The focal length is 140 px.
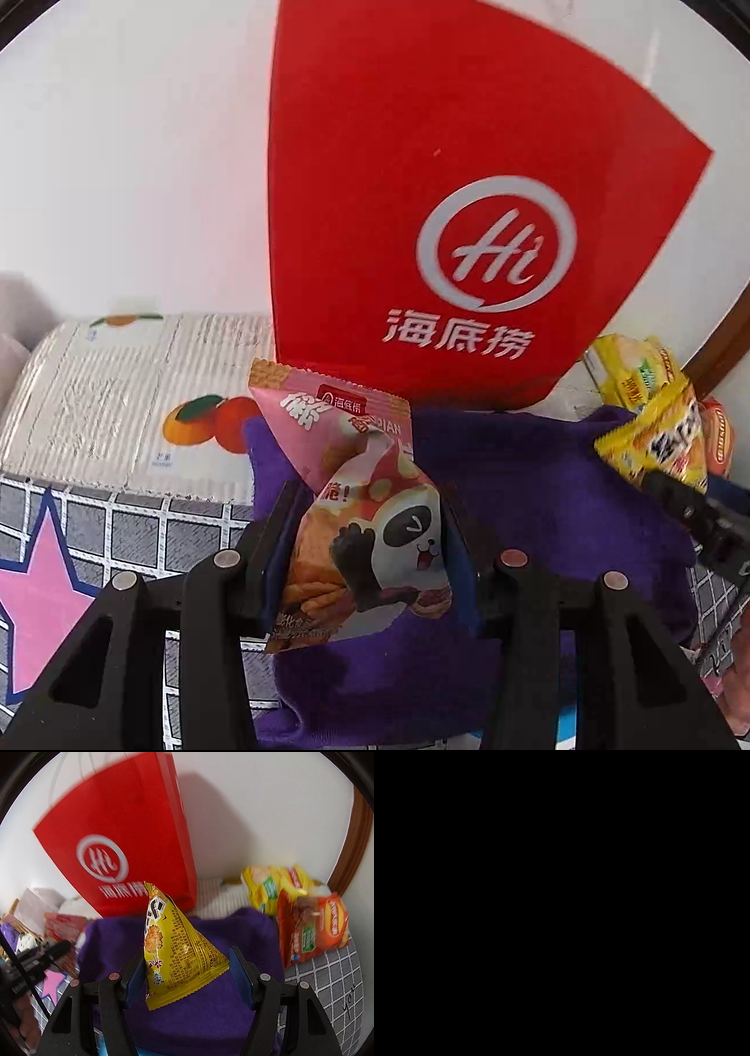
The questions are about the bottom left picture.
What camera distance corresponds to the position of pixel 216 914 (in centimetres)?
27.2

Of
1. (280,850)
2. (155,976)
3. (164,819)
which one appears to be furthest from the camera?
(280,850)

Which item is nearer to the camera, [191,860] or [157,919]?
[157,919]

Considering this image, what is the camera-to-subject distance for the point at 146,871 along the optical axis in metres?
0.182

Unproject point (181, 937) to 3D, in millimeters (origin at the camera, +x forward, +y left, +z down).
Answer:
(93, 6, 17)

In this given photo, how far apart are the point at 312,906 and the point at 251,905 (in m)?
0.128

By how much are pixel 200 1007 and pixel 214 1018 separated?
0.090 feet

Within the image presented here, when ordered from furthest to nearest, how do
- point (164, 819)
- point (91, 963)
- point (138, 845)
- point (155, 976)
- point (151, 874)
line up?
point (91, 963), point (151, 874), point (138, 845), point (164, 819), point (155, 976)

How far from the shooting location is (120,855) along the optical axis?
6.19 inches

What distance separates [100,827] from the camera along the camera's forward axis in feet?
0.399

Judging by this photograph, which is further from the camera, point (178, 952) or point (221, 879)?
point (221, 879)

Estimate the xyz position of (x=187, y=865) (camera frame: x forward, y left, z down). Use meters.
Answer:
(0.201, 0.004, -0.067)

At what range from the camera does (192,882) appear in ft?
0.852

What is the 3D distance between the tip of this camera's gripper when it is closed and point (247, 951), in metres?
0.117

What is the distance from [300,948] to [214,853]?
0.248 metres

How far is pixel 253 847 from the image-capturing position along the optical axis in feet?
0.887

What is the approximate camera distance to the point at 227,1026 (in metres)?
0.151

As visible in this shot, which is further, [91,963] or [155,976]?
[91,963]

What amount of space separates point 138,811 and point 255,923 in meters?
0.214

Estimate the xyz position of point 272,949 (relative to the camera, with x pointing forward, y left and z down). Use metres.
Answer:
(0.175, -0.116, 0.054)

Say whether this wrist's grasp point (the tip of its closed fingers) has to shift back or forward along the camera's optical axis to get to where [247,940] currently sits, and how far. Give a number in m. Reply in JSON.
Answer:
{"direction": "forward", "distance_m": 0.076}

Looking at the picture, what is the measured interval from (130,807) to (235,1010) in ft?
0.929

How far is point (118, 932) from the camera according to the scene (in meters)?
0.253

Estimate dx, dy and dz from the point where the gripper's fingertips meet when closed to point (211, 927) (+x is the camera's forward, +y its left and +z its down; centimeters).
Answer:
(9.5, -3.3, -1.1)

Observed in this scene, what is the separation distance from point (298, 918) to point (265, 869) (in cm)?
11.8

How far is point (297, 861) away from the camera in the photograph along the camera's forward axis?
283 mm

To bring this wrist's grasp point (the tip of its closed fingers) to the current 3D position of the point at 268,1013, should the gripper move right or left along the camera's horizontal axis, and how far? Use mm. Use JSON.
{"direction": "right", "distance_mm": 33}
